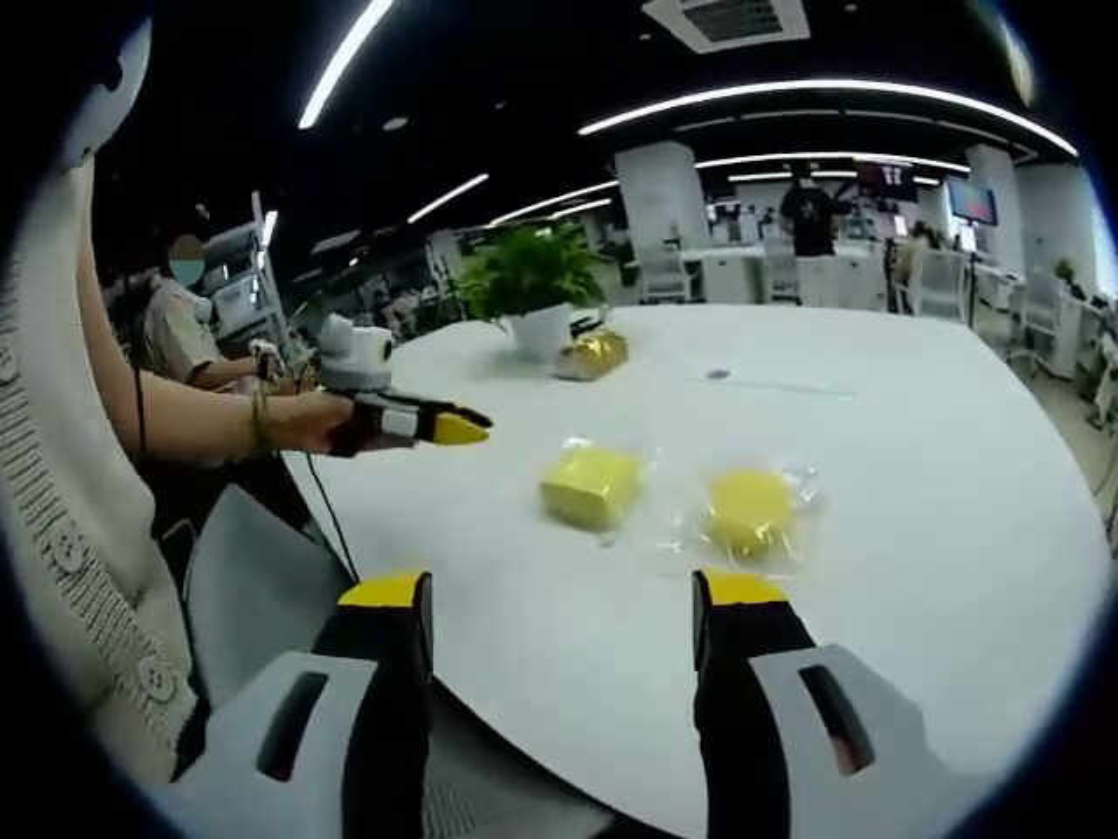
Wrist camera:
Question: Express, in the camera's frame, the shift needed to bring the potted plant located at (526,278) to the location of the big yellow silicone block located at (591,485): left/right, up/down, forward/back.
1: left by 10.5 centimeters / up by 36.8 centimeters / back by 42.4 centimeters 2: right by 10.5 centimeters / down by 36.8 centimeters / back by 42.4 centimeters 3: right by 10.5 centimeters / up by 36.8 centimeters / back by 42.4 centimeters 4: left by 10.5 centimeters / down by 36.8 centimeters / back by 42.4 centimeters
Answer: 2

Question: Would the big yellow silicone block located at (591,485) be too wide for fingers opened to 20 centimeters?
1: Yes 2: No
Answer: 2

